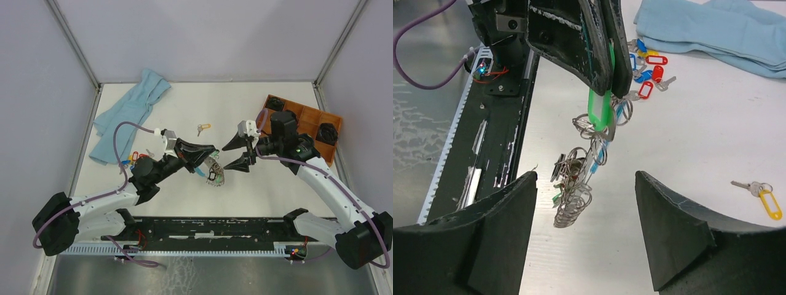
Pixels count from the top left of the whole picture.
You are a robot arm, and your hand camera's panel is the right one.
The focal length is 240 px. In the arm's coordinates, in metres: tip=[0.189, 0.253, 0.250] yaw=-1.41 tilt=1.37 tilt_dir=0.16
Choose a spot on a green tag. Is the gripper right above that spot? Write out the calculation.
Green tag: at (599, 110)
Going straight down, the gripper lands at: (584, 233)
Offset right in the picture ≈ 0.007 m
Offset up in the picture ≈ 0.024 m
Picture right, in the arm's axes = (cos(yaw), sin(yaw)) = (cos(-1.41), sin(-1.41)) = (0.160, -0.987)
Picture up, in the arm's axes = (-sin(yaw), cos(yaw)) = (0.987, 0.160)
Move = offset right × picture right + offset up × picture up = 0.007 × (0.160, -0.987) + 0.024 × (0.987, 0.160) = (0.025, -0.003) m
Goal = tip + move = (0.189, 0.253) + (0.025, -0.003) = (0.214, 0.250) m
Length of the move = √(0.025² + (-0.003)²) = 0.025 m
Lined up (within 0.02 m)? 0.025 ≥ 0.02, so no
